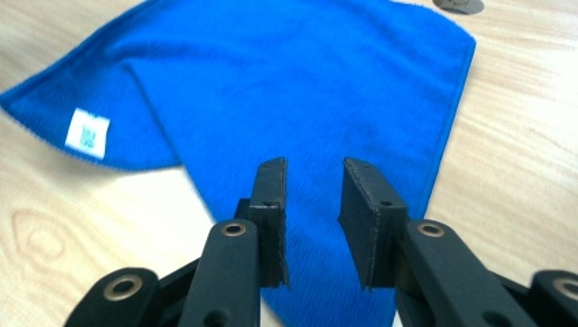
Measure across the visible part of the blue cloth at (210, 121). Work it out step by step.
Physical size ~ 25.3 cm
Endpoints: (45, 71), (431, 189)
Size in the image = sqrt((431 - 45)**2 + (189 - 71)**2) = 404 px
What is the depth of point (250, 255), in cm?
6.0
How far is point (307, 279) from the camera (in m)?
0.138
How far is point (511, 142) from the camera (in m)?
0.193
